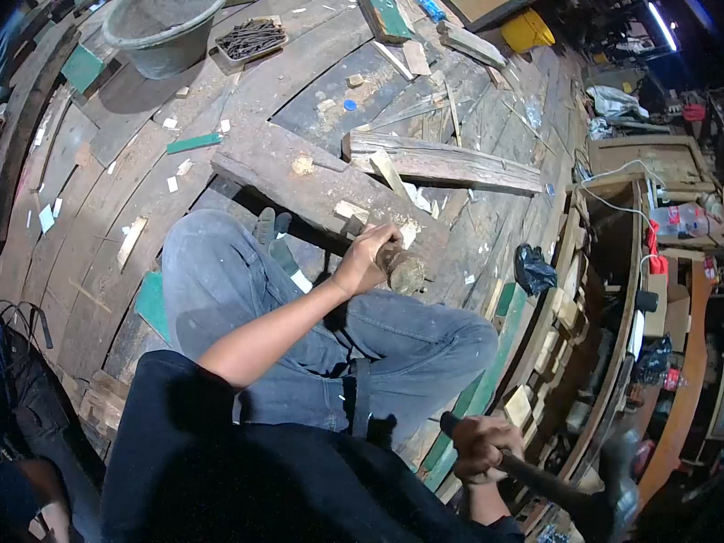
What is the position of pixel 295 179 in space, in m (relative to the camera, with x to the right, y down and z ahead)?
(-0.130, -0.180, 0.511)

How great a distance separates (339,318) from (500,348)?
68.1 centimetres

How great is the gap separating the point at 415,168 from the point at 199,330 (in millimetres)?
608

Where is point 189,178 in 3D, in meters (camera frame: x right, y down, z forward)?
(-0.370, -0.199, 0.487)

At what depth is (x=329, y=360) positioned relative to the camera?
521 millimetres

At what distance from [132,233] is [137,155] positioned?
178 mm

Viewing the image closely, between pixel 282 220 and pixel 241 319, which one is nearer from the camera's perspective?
pixel 241 319

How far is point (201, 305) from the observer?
1.035ft

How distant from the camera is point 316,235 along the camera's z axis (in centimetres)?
59.0

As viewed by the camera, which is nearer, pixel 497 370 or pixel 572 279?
pixel 497 370

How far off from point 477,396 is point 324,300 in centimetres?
75.2

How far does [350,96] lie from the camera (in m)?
0.64

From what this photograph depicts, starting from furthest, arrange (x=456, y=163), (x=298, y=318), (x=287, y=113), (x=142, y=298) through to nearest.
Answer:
(x=456, y=163) > (x=287, y=113) > (x=142, y=298) > (x=298, y=318)

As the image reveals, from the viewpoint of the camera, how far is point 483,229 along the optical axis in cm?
88.1

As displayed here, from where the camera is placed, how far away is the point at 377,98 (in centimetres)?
67.5

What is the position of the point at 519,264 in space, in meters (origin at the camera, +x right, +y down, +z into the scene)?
(0.626, -0.023, 0.974)

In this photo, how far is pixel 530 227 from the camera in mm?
1054

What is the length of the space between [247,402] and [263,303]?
15.0 cm

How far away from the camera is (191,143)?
48.1 centimetres

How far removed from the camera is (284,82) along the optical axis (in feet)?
1.84

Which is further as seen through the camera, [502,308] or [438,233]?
[502,308]

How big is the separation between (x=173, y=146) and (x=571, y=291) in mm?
1598

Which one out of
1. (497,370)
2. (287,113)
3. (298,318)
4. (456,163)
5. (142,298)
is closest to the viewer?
(298,318)
